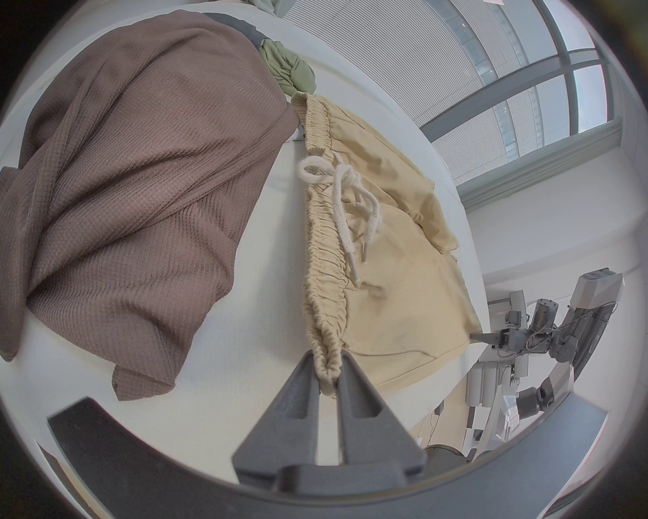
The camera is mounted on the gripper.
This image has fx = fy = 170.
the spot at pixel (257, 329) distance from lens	11 cm.
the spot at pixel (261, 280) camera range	12 cm.
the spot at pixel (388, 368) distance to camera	16 cm.
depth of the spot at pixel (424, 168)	52 cm.
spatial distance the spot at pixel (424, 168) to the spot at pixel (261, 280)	65 cm.
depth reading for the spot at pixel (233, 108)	10 cm.
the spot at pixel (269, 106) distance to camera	13 cm.
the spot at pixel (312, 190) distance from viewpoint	13 cm.
